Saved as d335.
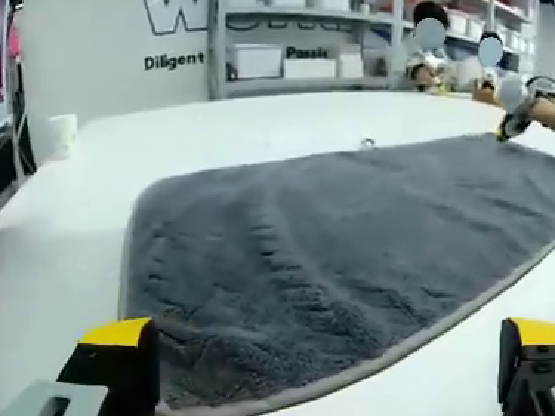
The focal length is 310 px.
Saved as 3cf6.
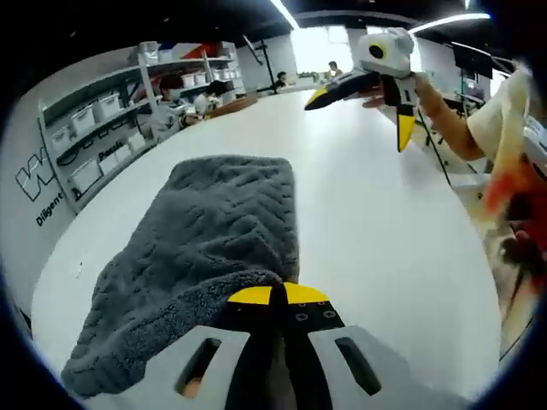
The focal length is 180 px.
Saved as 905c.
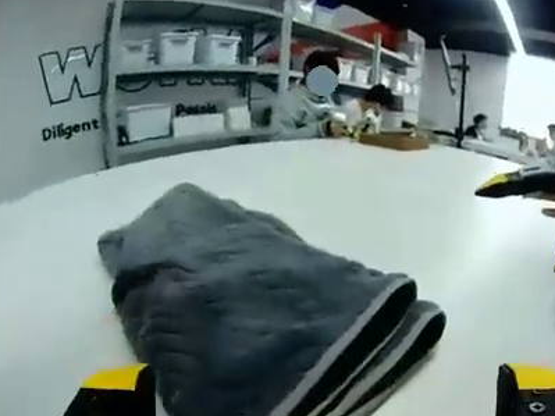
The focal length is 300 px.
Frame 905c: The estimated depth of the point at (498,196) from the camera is 12in.
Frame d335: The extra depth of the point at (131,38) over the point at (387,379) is 78in.
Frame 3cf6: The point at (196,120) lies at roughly 45in from the camera.
